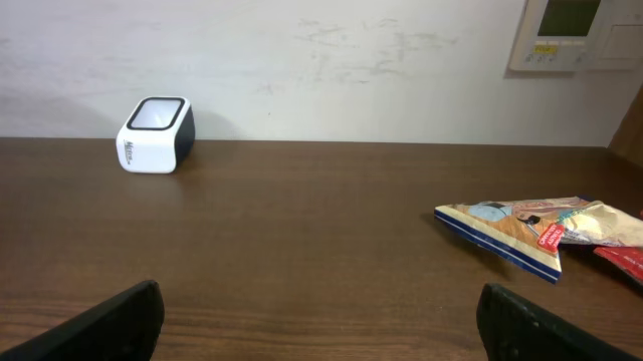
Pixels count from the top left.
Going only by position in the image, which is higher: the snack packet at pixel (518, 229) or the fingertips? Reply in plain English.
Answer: The snack packet at pixel (518, 229) is higher in the image.
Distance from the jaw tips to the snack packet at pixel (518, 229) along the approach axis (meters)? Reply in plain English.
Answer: Moving straight along its axis, the tool tip reaches the level of the snack packet at pixel (518, 229) after 0.191 m.
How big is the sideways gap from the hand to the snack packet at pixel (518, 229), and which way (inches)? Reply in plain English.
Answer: For the fingers to line up with the snack packet at pixel (518, 229), the hand should shift 7.5 in to the right.
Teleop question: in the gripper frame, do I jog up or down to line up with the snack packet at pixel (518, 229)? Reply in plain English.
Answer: For pointing at the snack packet at pixel (518, 229), the required vertical shift in gripper coordinates is down.
